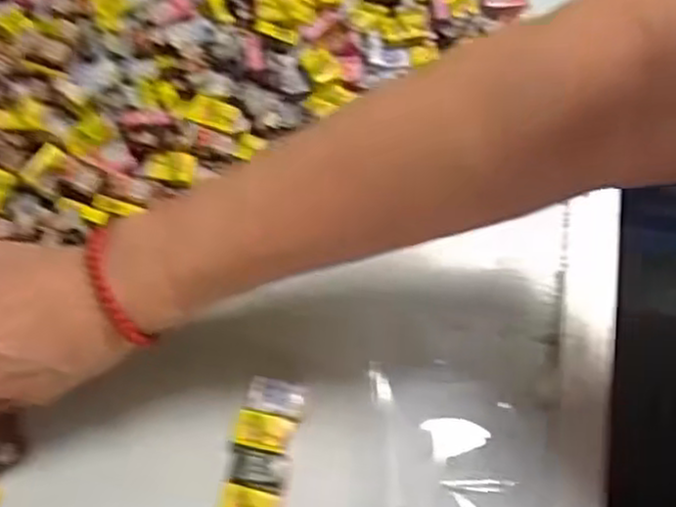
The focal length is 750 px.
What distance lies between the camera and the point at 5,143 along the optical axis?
1.274ft

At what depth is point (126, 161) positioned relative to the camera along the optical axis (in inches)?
15.84

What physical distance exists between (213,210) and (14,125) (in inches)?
6.58

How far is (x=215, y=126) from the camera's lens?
1.356 ft

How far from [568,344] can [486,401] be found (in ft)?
0.18

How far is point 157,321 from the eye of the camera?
0.31 metres

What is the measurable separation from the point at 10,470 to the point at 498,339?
9.62 inches

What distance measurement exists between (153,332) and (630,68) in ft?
0.67

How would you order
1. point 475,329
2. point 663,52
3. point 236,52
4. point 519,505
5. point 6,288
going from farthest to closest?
point 236,52, point 475,329, point 519,505, point 6,288, point 663,52

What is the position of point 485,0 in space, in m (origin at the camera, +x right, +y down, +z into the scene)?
(0.091, -0.156, 0.474)

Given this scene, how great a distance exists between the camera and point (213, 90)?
41.9cm

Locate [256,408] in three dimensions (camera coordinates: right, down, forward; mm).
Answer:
(-39, 74, 356)

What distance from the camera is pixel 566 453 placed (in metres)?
0.36

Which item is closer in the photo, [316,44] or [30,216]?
[30,216]

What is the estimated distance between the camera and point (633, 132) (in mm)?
256

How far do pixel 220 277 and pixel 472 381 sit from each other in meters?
0.14

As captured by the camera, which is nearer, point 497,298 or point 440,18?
point 497,298

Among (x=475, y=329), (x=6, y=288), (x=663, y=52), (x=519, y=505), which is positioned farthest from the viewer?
(x=475, y=329)

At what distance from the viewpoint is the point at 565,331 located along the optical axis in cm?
39.0

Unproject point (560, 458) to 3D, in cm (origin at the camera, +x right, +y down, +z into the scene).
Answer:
(10.3, 9.6, 35.9)

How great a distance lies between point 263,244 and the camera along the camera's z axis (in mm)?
291

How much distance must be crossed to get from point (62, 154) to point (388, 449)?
9.00 inches

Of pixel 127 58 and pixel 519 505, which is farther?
pixel 127 58
